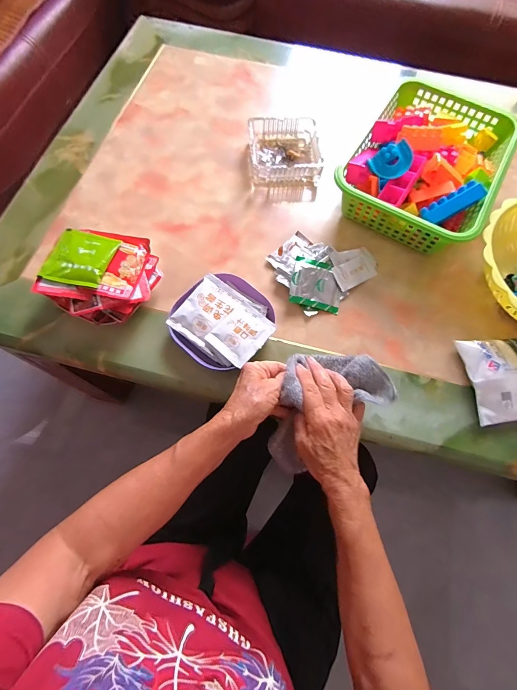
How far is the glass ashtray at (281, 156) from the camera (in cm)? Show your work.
Opposite edges: (248, 157), (322, 157)
Real span ≈ 12.8 cm
Apparent span = 322 - 248 = 74 px
Focal length ≈ 330 px
Depth = focal length * real span / apparent span = 330 * 12.8 / 74 = 57.1 cm
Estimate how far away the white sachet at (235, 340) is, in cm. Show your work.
Opposite edges: (261, 312), (219, 355)
Real span ≈ 8.1 cm
Apparent span = sqrt((261 - 219)^2 + (355 - 312)^2) = 60 px
Depth = focal length * real span / apparent span = 330 * 8.1 / 60 = 44.5 cm
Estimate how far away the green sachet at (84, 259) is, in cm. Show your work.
Opposite edges: (37, 276), (120, 242)
Real span ≈ 12.2 cm
Apparent span = sqrt((120 - 37)^2 + (276 - 242)^2) = 90 px
Depth = focal length * real span / apparent span = 330 * 12.2 / 90 = 44.7 cm
